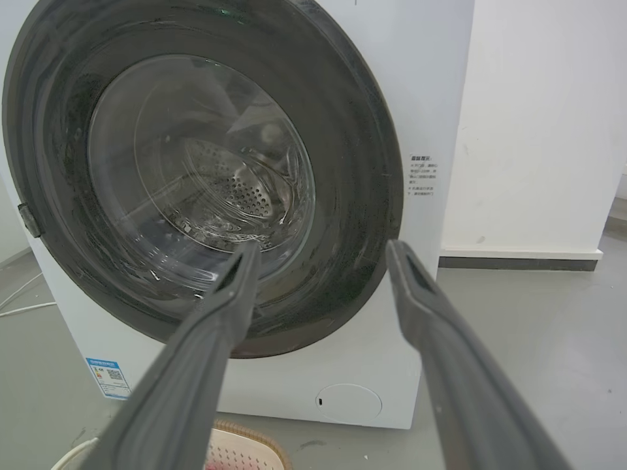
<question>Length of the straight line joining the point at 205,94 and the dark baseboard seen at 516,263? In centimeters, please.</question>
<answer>108.1 centimeters</answer>
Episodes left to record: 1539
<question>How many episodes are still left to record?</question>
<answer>1539 episodes</answer>
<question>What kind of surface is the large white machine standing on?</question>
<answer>A smooth grey floor</answer>
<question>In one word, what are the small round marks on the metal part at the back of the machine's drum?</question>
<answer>Holes</answer>
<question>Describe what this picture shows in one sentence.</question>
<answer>Two grey gripper fingers point towards a white front-loading washing machine with a large round dark-rimmed door, with part of a basket at the bottom edge.</answer>
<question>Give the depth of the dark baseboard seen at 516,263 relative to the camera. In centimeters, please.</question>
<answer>105.9 centimeters</answer>
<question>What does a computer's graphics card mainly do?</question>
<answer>Renders images for display</answer>
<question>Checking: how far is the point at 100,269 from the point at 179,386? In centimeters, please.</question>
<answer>48.9 centimeters</answer>
